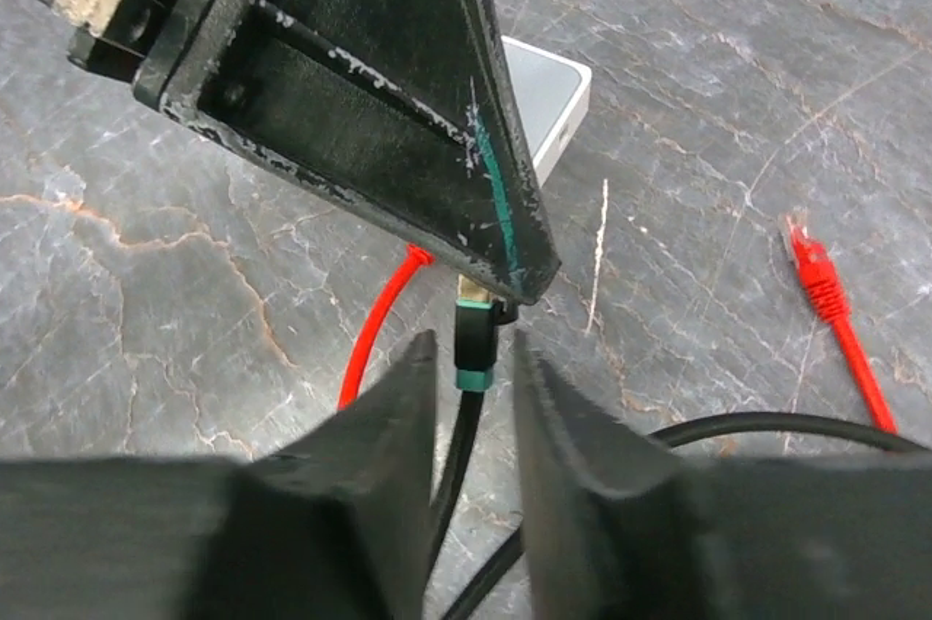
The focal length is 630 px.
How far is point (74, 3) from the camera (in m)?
0.084
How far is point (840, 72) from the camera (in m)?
0.277
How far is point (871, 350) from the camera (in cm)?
22.8
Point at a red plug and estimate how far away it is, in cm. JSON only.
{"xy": [813, 264], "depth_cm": 23.9}
